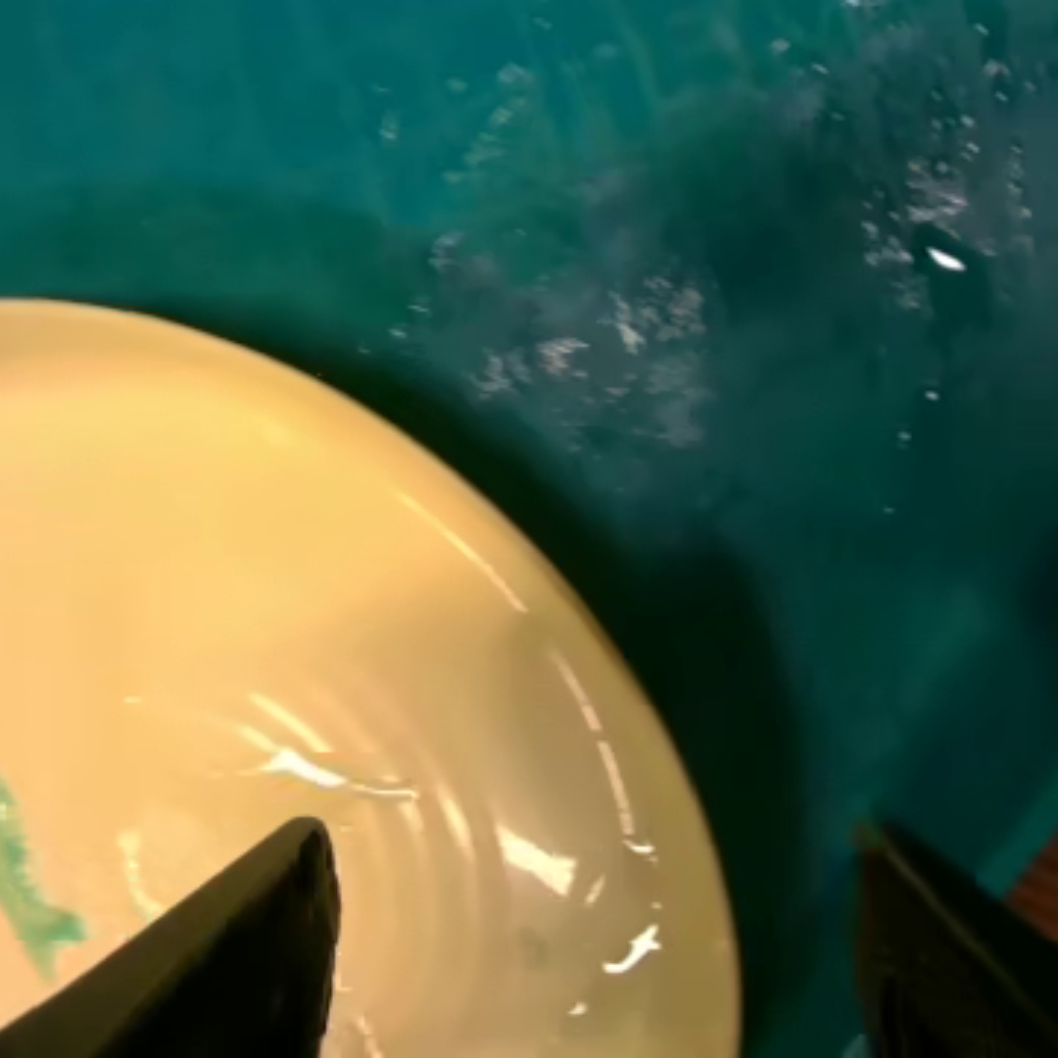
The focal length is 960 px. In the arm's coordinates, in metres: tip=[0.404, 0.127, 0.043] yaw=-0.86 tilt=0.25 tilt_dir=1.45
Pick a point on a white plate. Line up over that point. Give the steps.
White plate: pixel (42, 527)
Going straight down, the gripper lands at: (645, 686)
Error right in the image ≈ -0.091 m
Error up in the image ≈ 0.022 m
Image right, in the arm's axes = (cos(yaw), sin(yaw)) = (cos(-0.86), sin(-0.86)) = (0.652, -0.758)
Image up, in the arm's axes = (-sin(yaw), cos(yaw)) = (0.758, 0.652)
Move = error right × image right + error up × image up = -0.091 × (0.652, -0.758) + 0.022 × (0.758, 0.652) = (-0.043, 0.083) m
Target = tip + move = (0.404, 0.127) + (-0.043, 0.083) = (0.361, 0.210) m
Length of the move = √((-0.043)² + 0.083²) = 0.093 m
Lined up before the move (within 0.02 m)? 0.093 ≥ 0.02, so no
